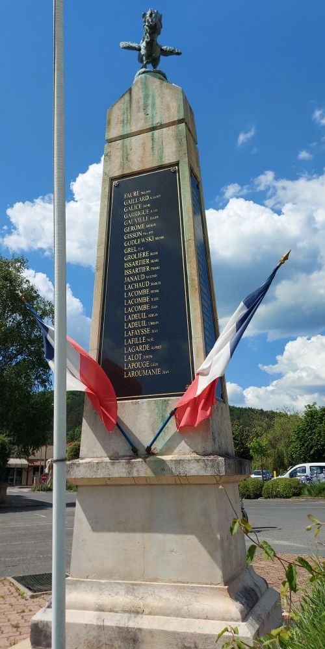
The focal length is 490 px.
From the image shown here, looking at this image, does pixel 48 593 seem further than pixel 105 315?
Yes

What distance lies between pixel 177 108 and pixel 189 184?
1055 mm

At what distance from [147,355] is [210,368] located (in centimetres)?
85

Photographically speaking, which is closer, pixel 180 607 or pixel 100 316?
pixel 180 607

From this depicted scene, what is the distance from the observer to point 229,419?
18.1 feet

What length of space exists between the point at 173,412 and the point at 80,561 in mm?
1663

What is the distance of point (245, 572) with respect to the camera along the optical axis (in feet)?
15.9

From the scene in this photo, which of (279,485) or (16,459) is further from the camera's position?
(16,459)

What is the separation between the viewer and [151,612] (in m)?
4.03

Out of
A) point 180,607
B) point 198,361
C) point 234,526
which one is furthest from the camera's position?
point 198,361

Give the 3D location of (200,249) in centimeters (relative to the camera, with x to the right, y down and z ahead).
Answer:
(44, -87, 566)

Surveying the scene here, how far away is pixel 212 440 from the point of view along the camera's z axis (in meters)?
4.54

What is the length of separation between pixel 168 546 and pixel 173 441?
2.98 ft

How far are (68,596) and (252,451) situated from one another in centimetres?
3154

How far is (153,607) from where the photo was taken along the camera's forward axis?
4.05 metres

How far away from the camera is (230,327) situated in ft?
15.4

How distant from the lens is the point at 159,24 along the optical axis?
21.6 ft

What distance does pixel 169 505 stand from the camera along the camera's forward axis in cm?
444

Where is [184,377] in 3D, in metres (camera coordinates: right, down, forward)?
(0.22, 0.53, 4.90)

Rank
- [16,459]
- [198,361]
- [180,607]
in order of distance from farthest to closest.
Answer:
[16,459] → [198,361] → [180,607]

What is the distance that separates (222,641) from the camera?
12.0 ft

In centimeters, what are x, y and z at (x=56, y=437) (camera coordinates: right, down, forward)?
(-70, 75, 325)

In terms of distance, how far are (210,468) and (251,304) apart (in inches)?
63.7
